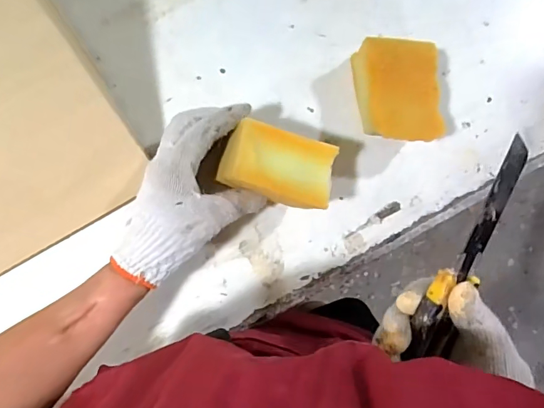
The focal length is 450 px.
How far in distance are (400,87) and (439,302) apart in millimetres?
187

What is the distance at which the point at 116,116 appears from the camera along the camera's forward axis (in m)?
0.364

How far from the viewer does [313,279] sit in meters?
0.417

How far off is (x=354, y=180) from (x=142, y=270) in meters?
0.206

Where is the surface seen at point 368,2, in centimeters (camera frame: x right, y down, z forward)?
(9.2, -19.3, 43.6)

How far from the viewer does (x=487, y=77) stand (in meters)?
0.435

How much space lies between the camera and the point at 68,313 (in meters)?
0.329

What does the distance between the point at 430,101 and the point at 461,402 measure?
0.829 ft

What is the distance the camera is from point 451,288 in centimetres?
27.8

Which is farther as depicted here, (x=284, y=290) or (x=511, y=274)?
(x=511, y=274)

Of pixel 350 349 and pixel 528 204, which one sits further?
pixel 528 204

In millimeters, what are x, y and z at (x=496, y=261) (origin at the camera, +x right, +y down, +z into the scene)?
(653, 168, 1321)

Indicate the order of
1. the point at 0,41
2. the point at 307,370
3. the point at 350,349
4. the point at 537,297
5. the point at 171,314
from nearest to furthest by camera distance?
the point at 307,370 < the point at 350,349 < the point at 0,41 < the point at 171,314 < the point at 537,297

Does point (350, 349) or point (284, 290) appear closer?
point (350, 349)

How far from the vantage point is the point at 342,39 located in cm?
43.2

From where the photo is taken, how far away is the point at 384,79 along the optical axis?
0.381 meters

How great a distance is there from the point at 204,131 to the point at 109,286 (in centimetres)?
13.6

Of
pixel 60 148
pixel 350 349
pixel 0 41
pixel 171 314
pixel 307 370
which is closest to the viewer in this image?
pixel 307 370

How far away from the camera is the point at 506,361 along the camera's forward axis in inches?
10.19

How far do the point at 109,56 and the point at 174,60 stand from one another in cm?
5.9

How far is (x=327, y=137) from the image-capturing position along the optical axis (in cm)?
42.3

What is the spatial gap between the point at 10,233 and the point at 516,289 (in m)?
1.333

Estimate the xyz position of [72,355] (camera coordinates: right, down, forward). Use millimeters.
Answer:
(-139, 106, 317)
